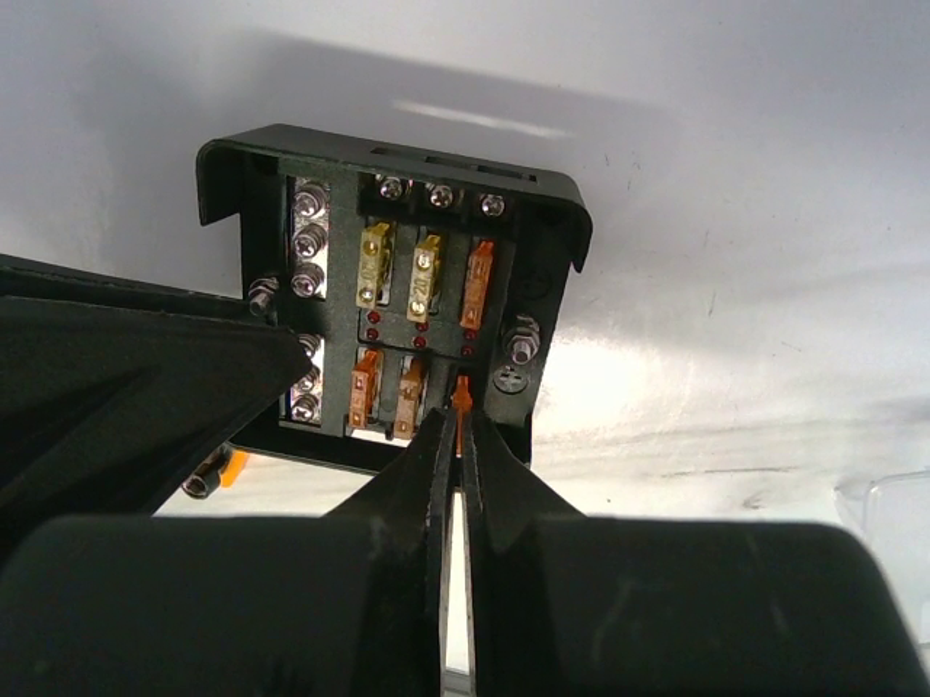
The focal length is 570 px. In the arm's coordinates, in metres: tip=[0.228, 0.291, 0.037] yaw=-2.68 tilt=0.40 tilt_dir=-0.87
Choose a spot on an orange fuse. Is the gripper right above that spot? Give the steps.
Orange fuse: at (461, 395)
Going straight down, the gripper lands at: (452, 401)
Error right in the picture ≈ 0.003 m
Error up in the picture ≈ 0.003 m
Picture right, in the arm's axes = (cos(yaw), sin(yaw)) = (cos(-2.68), sin(-2.68)) = (-0.895, -0.445)
Picture up, in the arm's axes = (-sin(yaw), cos(yaw)) = (0.445, -0.895)
Move = error right * picture right + error up * picture up = 0.003 * (-0.895, -0.445) + 0.003 * (0.445, -0.895) = (-0.001, -0.004) m
New position = tip + move = (0.228, 0.291) + (-0.001, -0.004) = (0.227, 0.287) m
Length of the move = sqrt((-0.001)^2 + (-0.004)^2) = 0.004 m
Lined up (within 0.02 m)? 0.004 < 0.02, so yes
